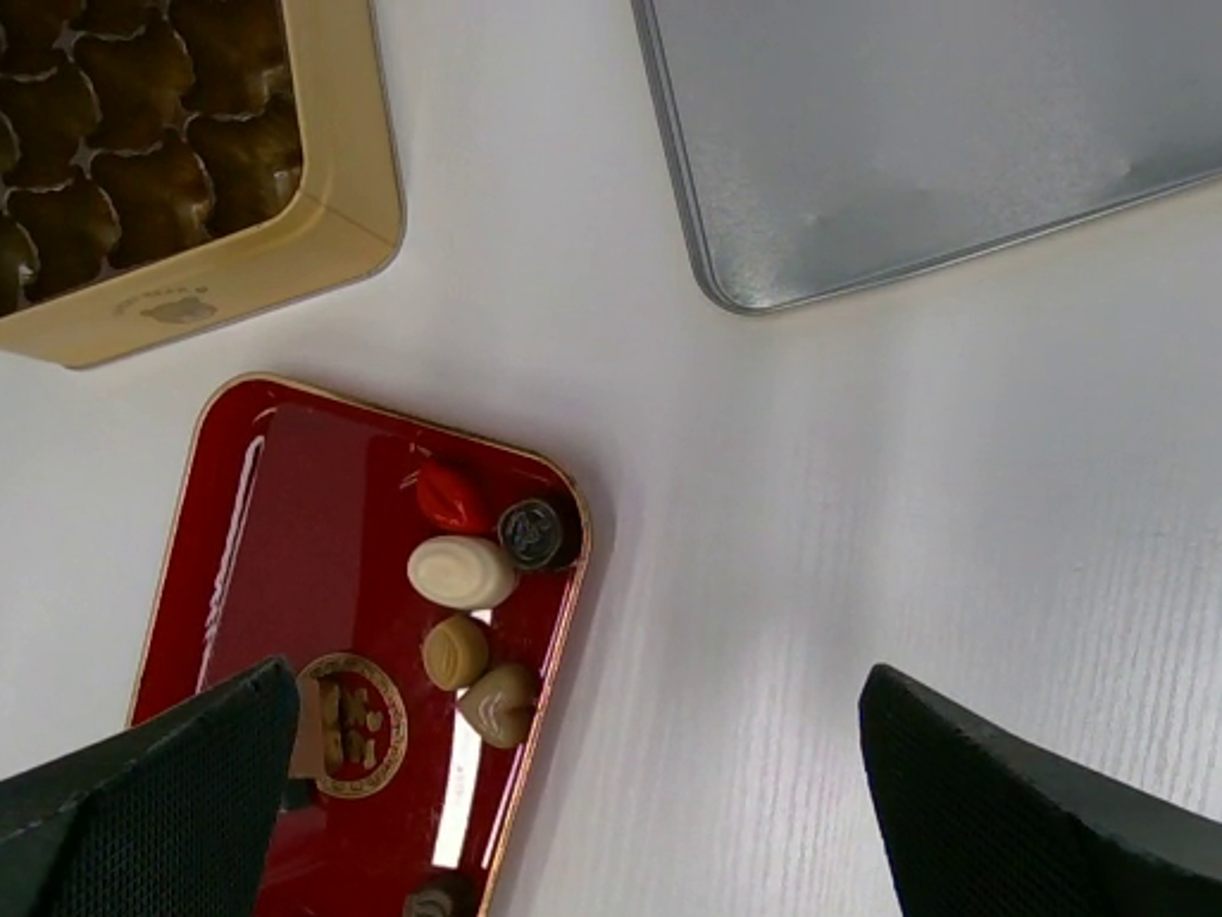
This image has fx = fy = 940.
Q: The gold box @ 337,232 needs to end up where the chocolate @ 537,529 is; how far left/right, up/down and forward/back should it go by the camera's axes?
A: right by 6.8 cm; down by 10.1 cm; back by 0.3 cm
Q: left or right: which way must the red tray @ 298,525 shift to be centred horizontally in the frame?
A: right
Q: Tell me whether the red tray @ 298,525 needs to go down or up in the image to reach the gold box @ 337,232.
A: up
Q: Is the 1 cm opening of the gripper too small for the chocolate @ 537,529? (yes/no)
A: yes
